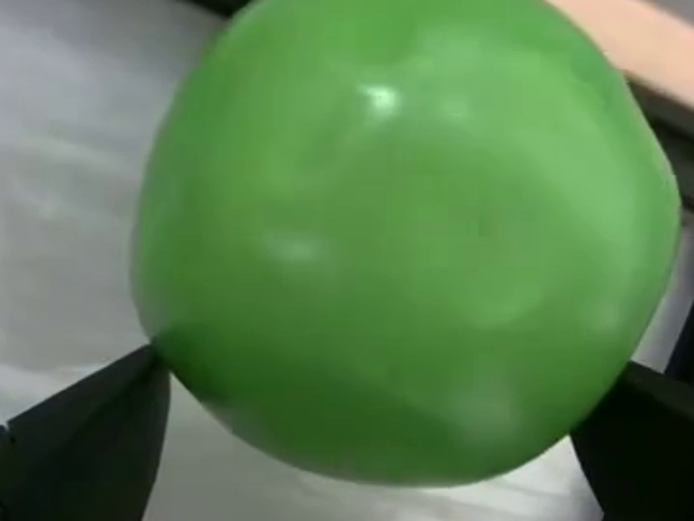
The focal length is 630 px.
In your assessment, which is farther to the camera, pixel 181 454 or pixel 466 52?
pixel 181 454

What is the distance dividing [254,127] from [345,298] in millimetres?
23

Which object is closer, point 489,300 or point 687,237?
point 489,300

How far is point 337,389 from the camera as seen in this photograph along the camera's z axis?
7.9 cm

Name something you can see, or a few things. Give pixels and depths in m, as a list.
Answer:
- green apple (404, 218): 0.074 m

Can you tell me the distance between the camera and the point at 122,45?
0.14 meters

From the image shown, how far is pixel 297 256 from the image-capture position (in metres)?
0.07

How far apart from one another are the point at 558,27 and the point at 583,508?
16.1cm

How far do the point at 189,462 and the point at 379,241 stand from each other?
110 mm

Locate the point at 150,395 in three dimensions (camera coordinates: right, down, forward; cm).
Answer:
(-3.0, 2.0, 9.3)

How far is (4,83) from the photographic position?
0.451ft

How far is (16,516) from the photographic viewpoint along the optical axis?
0.194 ft

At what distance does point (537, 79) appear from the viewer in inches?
2.89

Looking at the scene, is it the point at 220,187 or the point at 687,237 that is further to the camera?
the point at 687,237

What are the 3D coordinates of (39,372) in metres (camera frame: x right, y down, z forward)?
(-0.075, 0.027, 0.147)

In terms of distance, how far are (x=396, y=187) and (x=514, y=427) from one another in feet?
0.12

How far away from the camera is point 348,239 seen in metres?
0.07

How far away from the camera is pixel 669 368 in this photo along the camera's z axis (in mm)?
193
